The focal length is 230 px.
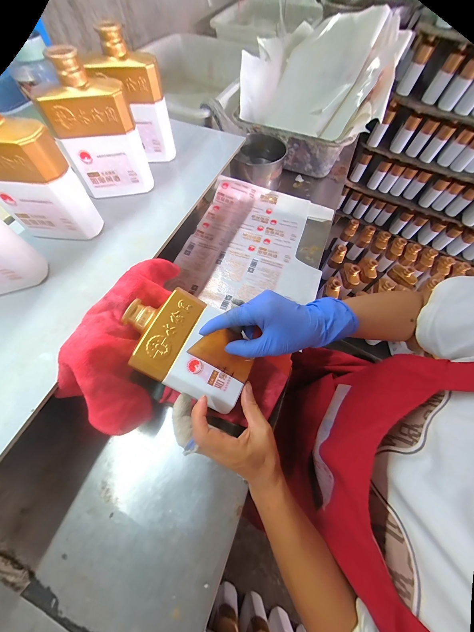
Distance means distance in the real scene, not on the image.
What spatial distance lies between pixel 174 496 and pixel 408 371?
13.32 inches

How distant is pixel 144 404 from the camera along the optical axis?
0.308 m

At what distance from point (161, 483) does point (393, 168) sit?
57.09 inches

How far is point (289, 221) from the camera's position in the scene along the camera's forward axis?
54.3cm

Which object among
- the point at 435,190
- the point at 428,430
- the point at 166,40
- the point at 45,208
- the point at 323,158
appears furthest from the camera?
the point at 435,190

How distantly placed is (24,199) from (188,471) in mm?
424

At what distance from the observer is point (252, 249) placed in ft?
1.658

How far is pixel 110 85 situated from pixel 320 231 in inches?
17.75

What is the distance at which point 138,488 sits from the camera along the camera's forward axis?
1.018 feet

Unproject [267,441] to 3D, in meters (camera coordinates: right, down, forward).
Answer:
(0.035, 0.143, 0.258)

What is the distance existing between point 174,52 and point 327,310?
1.176m

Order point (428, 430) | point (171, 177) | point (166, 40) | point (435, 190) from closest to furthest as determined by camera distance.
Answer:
point (428, 430)
point (171, 177)
point (166, 40)
point (435, 190)

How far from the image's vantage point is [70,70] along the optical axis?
0.278 m

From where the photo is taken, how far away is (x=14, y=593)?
26.8 centimetres

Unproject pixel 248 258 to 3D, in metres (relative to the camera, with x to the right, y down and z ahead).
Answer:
(0.025, -0.125, 0.494)

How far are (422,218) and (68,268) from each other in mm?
1499

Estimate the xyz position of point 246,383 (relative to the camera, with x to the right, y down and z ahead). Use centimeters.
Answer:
(1.2, 8.5, 28.7)

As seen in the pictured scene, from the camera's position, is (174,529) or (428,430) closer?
(428,430)

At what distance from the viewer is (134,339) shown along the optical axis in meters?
0.291

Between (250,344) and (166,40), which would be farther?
(166,40)

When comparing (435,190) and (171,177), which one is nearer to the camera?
(171,177)

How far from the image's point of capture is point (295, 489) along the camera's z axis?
40.0 cm

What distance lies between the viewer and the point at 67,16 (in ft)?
1.715
